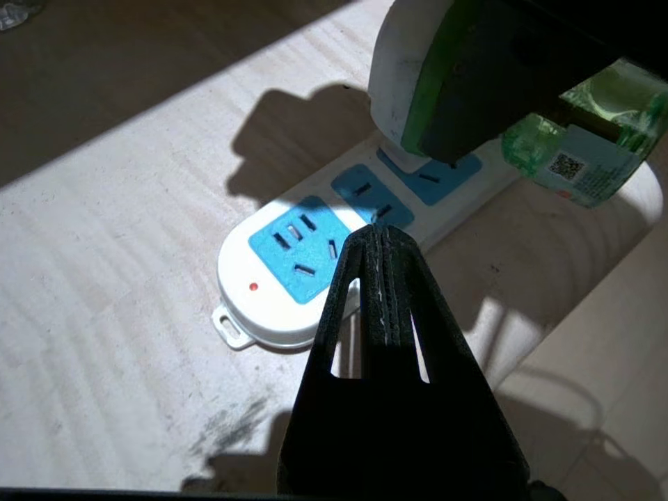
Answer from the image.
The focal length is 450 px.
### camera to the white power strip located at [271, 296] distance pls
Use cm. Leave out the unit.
18.1

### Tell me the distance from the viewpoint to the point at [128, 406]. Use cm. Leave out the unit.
18.2

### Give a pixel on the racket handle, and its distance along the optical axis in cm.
not found

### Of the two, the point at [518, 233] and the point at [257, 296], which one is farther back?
point at [518, 233]

